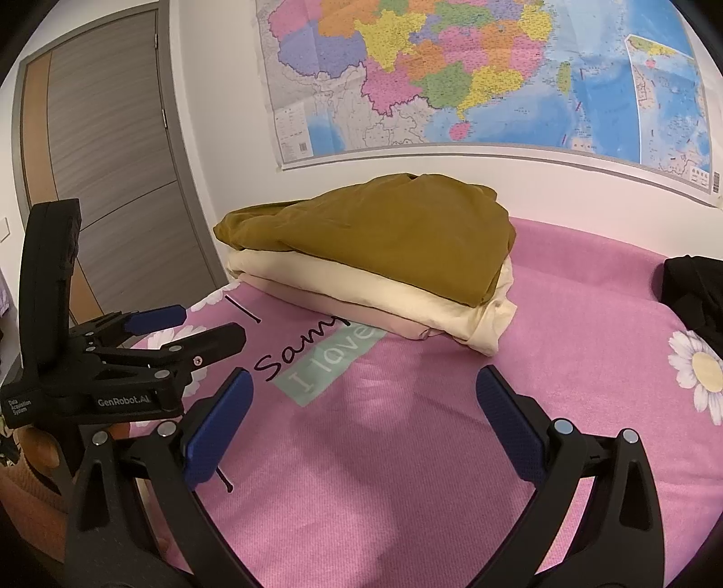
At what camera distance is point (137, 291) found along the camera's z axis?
3.414ft

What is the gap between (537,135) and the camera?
0.273 meters

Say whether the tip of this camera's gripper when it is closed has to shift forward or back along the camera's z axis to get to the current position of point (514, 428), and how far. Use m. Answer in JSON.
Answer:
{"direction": "back", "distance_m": 0.054}

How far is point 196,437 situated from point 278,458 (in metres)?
0.128

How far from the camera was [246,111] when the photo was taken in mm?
640

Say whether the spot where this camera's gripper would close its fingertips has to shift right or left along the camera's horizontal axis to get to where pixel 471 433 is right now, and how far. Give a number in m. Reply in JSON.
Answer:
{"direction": "right", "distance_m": 0.072}

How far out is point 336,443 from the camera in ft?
0.580

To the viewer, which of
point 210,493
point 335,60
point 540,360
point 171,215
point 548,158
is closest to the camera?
point 210,493

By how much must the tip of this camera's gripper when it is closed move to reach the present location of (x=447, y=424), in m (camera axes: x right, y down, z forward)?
(0.058, 0.051, 0.044)

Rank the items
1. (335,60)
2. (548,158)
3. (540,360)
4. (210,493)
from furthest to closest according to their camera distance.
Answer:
1. (335,60)
2. (548,158)
3. (540,360)
4. (210,493)

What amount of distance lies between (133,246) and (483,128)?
137.8cm

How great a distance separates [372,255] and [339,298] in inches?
2.20

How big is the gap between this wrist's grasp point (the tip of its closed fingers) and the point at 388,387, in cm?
9.5

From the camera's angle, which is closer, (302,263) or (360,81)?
(302,263)

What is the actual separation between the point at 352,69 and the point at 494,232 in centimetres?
41.2

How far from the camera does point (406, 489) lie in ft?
0.456

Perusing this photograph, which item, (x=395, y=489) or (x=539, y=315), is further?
(x=539, y=315)

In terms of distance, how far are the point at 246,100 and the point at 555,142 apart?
0.779 meters

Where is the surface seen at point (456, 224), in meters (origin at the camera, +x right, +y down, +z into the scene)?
(0.086, -0.067, 0.239)

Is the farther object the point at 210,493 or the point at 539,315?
the point at 539,315

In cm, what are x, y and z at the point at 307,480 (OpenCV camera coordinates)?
(-3.5, 11.8, 15.2)

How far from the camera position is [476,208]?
0.272 m

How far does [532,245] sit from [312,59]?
0.552 m

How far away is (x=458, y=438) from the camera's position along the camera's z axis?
161mm

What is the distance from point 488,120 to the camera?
30.9cm

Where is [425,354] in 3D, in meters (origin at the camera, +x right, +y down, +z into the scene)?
(0.055, 0.049, 0.235)

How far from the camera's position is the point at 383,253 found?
235 mm
